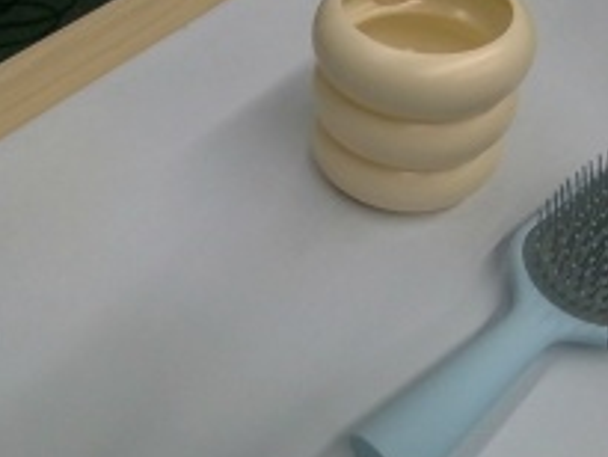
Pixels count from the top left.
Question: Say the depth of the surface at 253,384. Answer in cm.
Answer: 29.1

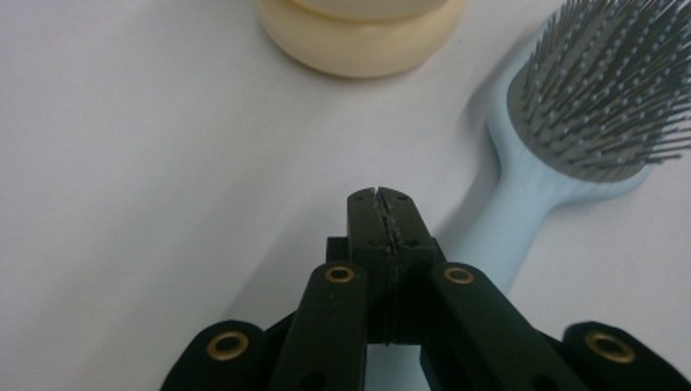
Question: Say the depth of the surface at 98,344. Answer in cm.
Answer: 12.5

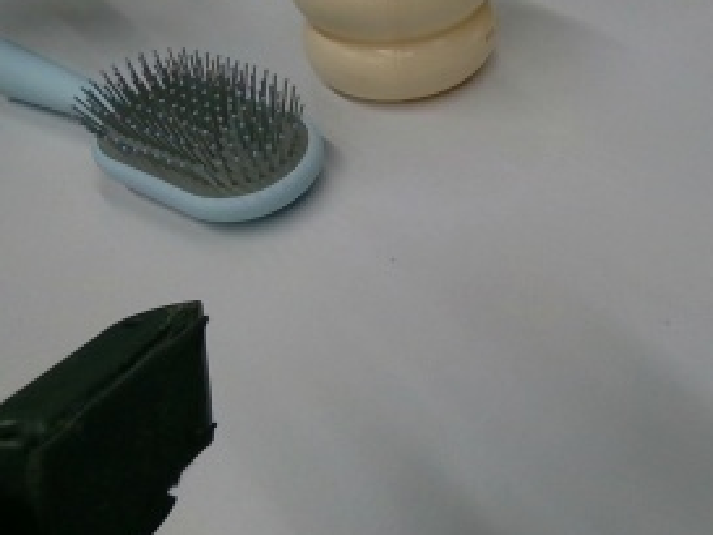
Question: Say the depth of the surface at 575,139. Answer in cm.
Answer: 25.2

